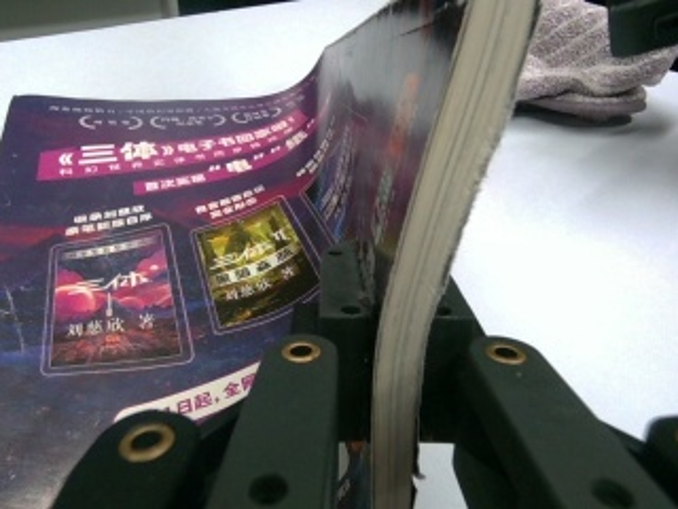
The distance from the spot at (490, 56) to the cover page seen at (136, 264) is fifteen centimetres.
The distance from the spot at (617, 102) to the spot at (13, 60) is forty-one centimetres.
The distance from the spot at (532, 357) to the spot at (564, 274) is fourteen centimetres.
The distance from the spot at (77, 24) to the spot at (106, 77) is one hundred sixty-one centimetres.
